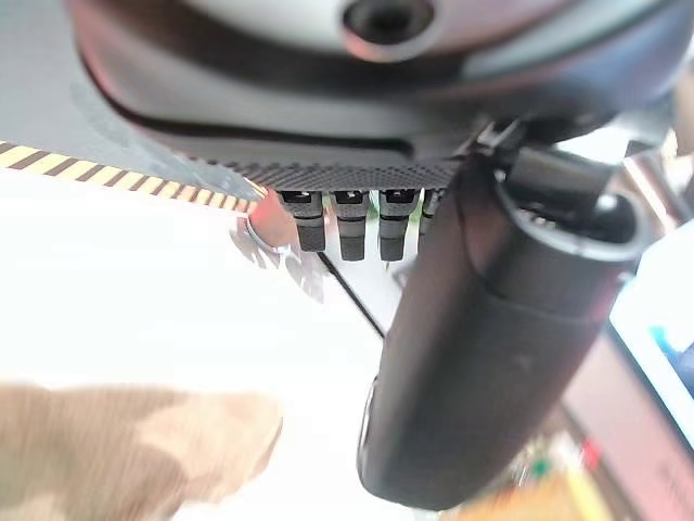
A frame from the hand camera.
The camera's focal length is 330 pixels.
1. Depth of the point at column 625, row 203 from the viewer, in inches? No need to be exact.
Roughly 2 inches.
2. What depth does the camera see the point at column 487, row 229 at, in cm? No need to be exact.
It's roughly 5 centimetres from the lens.
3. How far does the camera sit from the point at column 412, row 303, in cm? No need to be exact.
Around 7 centimetres.
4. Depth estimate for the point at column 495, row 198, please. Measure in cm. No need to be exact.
Roughly 5 centimetres.
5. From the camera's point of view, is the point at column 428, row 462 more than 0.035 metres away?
Yes.
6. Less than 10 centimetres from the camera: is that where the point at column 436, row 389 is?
Yes.
